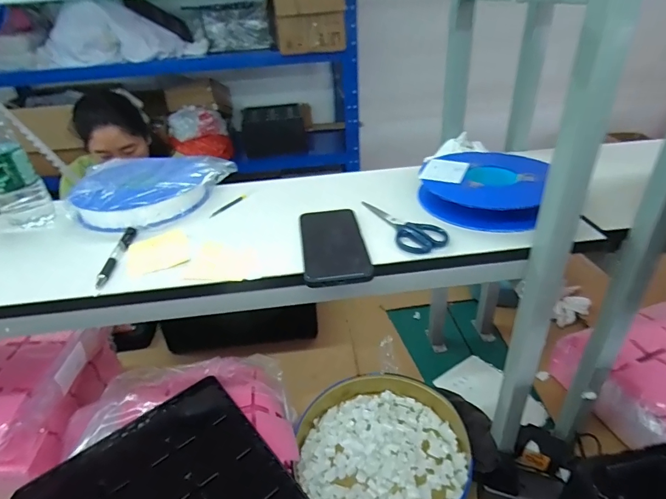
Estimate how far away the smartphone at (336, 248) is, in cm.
52.7
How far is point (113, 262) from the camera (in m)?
0.53
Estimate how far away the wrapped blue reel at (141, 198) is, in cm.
67.5
